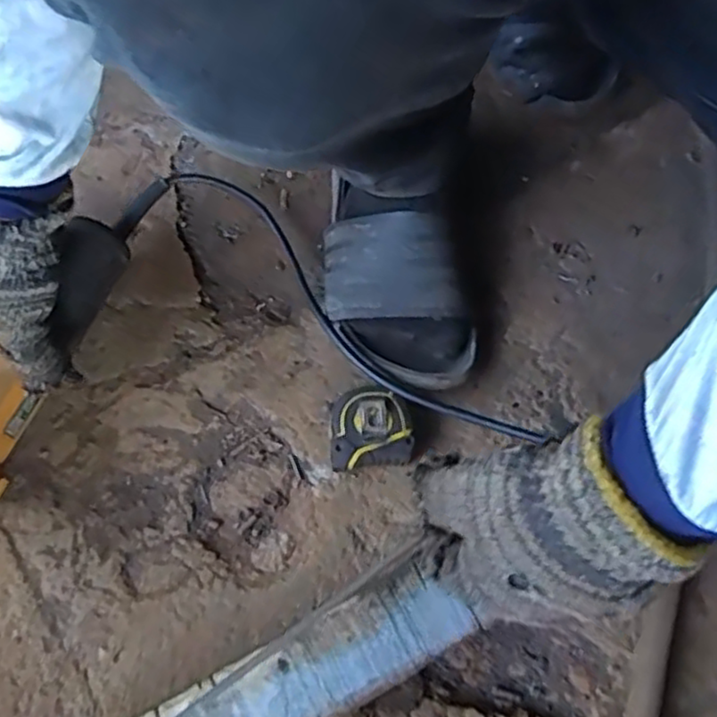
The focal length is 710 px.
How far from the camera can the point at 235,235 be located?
1.951ft

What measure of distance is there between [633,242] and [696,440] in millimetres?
356

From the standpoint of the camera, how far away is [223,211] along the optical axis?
59.8 cm

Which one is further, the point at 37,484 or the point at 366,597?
the point at 37,484

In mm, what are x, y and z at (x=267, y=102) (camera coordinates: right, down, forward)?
(-26, -74, 202)

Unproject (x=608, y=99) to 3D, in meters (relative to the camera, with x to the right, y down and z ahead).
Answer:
(0.224, -0.232, 0.632)

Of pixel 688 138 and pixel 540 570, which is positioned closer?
pixel 540 570

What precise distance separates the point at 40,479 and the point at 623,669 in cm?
42.4

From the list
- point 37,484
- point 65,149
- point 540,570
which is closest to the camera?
point 540,570

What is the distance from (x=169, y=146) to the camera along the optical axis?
617mm

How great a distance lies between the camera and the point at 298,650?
43.0cm

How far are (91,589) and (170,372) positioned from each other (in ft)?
0.526

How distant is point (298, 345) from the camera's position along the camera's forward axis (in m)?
0.554

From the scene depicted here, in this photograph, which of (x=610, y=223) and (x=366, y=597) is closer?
(x=366, y=597)

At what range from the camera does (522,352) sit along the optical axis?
0.562m

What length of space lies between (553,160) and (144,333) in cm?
38.1

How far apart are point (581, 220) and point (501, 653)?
351mm

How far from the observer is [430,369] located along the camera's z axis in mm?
527

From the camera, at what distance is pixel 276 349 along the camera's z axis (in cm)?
55.2

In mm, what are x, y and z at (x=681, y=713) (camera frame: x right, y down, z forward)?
(210, 231, 475)

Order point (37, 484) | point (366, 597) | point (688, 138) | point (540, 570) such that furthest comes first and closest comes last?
point (688, 138) → point (37, 484) → point (366, 597) → point (540, 570)

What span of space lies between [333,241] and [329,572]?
244 mm

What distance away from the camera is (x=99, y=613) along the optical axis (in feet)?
1.578
